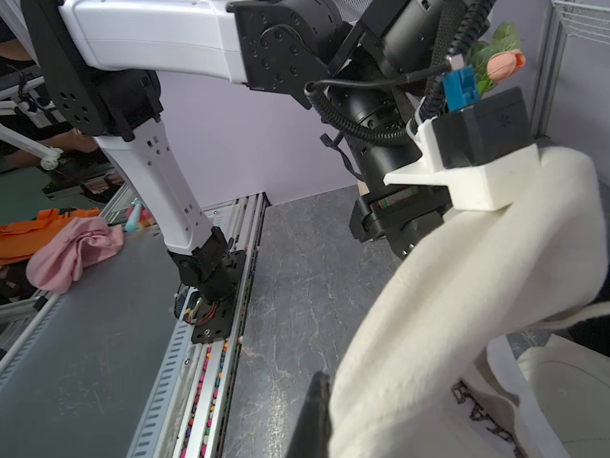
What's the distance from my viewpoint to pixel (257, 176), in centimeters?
82.1 centimeters, roughly.
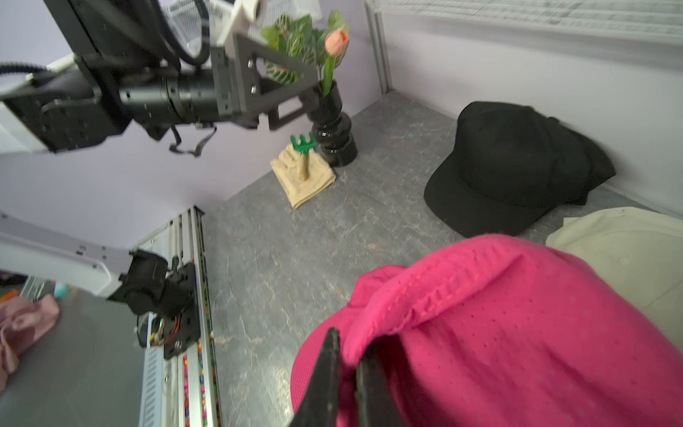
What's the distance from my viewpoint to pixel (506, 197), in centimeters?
38.5 centimeters, roughly.
